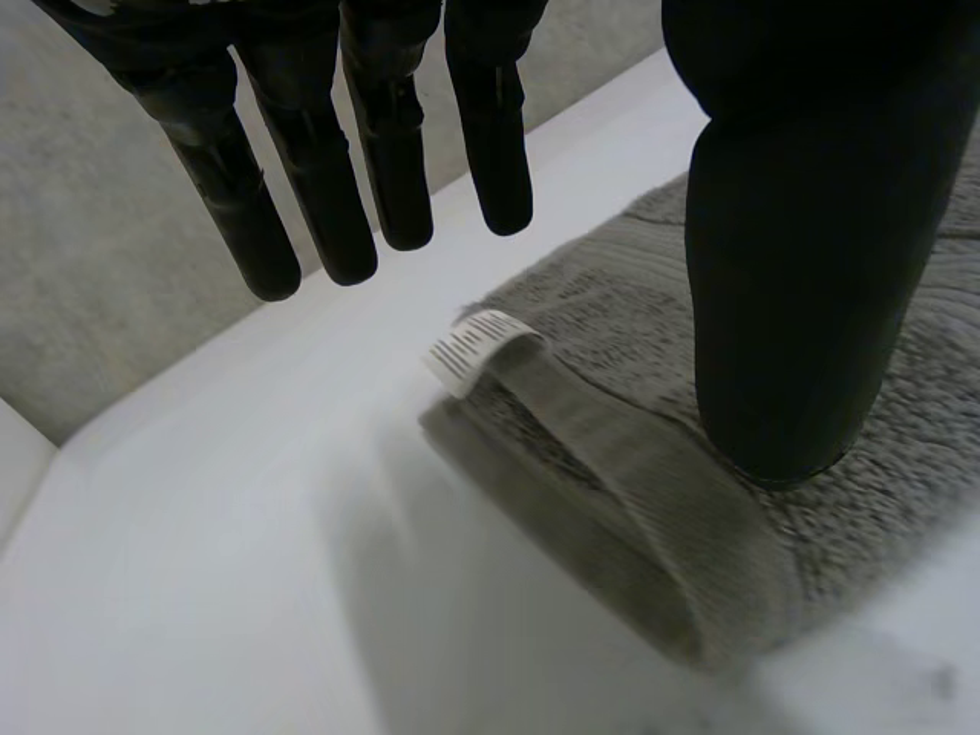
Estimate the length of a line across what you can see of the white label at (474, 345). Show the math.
Real span ≈ 3.7 cm
Endpoints: (438, 378), (509, 315)
Span in pixels = √((509 − 438)² + (378 − 315)²) = 95 px
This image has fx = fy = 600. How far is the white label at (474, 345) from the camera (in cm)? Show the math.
Distance from the camera = focal length × real span / span in pixels = 600 × 3.7 / 95 = 23.4 cm
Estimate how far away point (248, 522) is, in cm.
25.6
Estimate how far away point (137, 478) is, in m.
0.37
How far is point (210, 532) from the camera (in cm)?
26.7
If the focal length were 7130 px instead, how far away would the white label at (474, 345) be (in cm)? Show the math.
Distance from the camera = focal length × real span / span in pixels = 7130 × 3.7 / 95 = 277.7 cm
